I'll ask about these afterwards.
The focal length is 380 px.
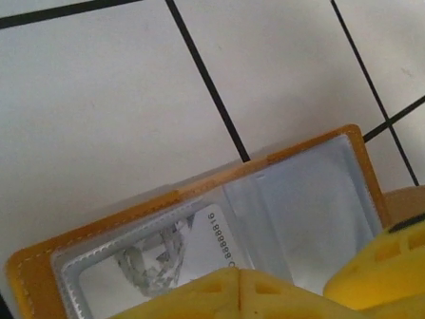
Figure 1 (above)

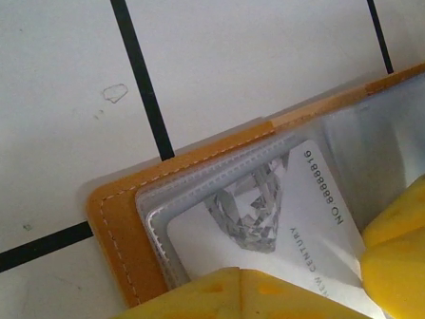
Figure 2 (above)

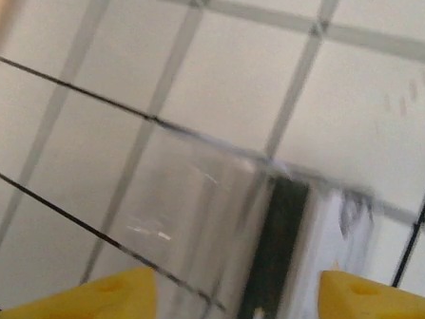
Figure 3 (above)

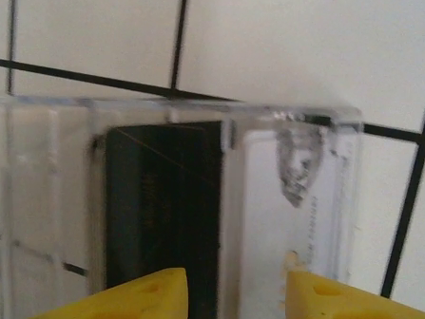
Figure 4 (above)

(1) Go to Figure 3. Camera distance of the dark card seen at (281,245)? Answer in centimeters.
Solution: 18.3
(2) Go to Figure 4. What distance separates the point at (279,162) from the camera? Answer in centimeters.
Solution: 10.6
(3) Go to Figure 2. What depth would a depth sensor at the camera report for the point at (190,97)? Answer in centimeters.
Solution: 10.5
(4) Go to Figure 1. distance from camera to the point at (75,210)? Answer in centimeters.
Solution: 12.5
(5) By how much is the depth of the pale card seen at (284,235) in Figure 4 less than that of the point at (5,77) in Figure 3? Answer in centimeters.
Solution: 25.8
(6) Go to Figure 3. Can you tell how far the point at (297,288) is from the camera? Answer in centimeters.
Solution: 18.3
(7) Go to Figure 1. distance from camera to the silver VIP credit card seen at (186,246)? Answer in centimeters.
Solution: 13.3
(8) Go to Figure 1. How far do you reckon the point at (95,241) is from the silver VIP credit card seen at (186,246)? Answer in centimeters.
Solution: 3.0
